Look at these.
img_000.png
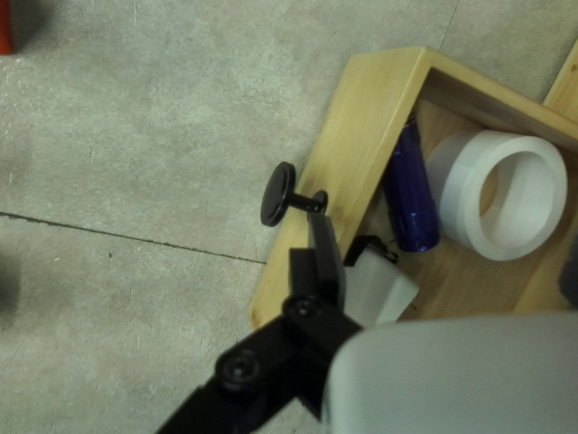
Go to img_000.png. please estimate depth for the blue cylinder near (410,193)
about 8.9 inches
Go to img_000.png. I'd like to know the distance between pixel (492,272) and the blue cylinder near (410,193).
about 4.1 inches
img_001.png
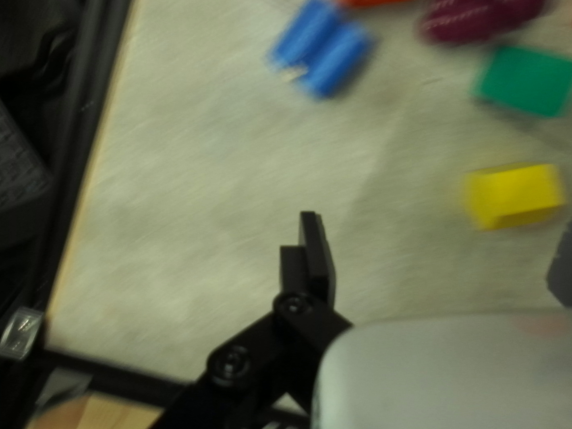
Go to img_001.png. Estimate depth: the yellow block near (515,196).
about 10.6 inches
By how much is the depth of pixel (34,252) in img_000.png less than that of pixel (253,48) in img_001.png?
1.4 inches
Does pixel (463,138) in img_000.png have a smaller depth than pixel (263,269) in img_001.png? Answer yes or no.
yes
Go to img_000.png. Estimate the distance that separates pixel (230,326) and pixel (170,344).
about 1.4 inches
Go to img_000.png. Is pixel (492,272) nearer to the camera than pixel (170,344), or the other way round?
pixel (170,344)
